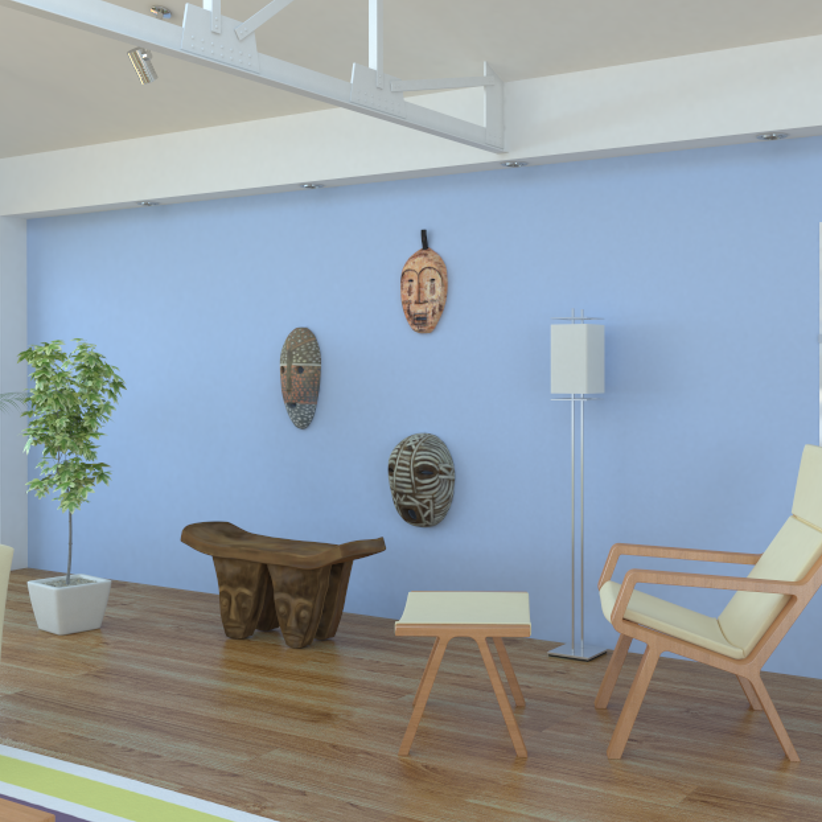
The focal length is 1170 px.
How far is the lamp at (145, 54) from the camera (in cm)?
527.0
